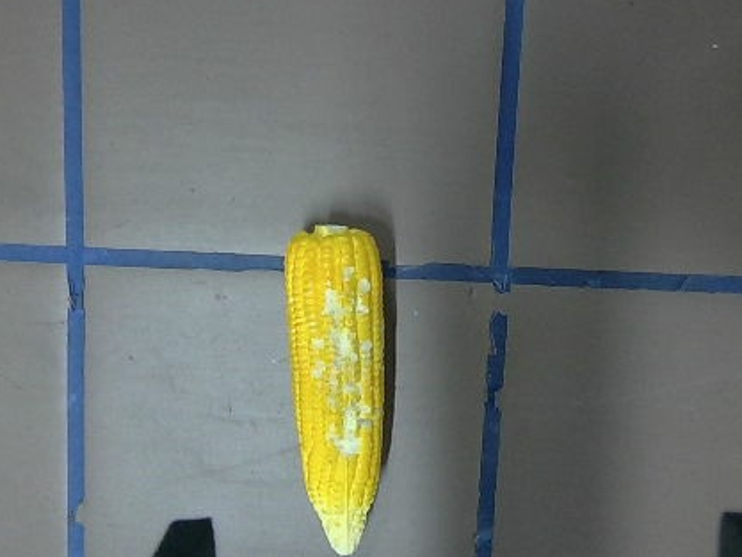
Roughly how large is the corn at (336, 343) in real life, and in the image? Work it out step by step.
True size ≈ 18.1 cm
Endpoints: (331, 226), (347, 555)
Size in the image = √((347 − 331)² + (555 − 226)²) = 329 px
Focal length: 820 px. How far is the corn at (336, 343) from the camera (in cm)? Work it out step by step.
Depth = focal length × true size / size in the image = 820 × 18.1 / 329 = 45.1 cm
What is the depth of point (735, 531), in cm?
13.7
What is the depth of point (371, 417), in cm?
43.4
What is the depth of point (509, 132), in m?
0.451
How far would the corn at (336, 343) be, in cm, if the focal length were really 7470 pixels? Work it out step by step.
Depth = focal length × true size / size in the image = 7470 × 18.1 / 329 = 411.0 cm
